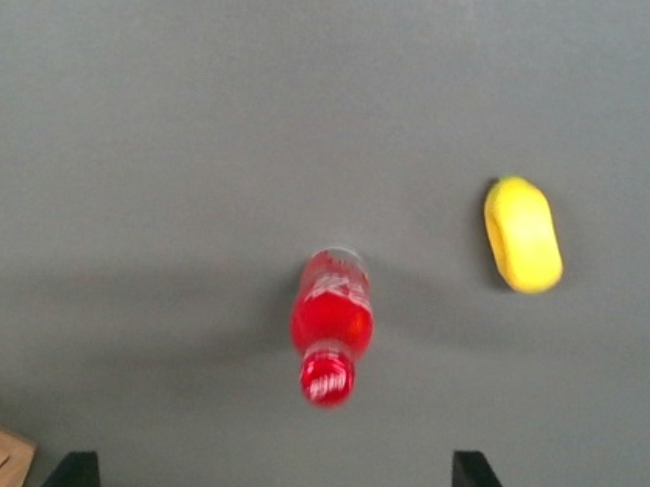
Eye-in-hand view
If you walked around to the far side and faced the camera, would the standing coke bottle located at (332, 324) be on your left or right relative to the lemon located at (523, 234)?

right

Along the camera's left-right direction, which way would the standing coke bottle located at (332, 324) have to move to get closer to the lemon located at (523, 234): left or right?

right

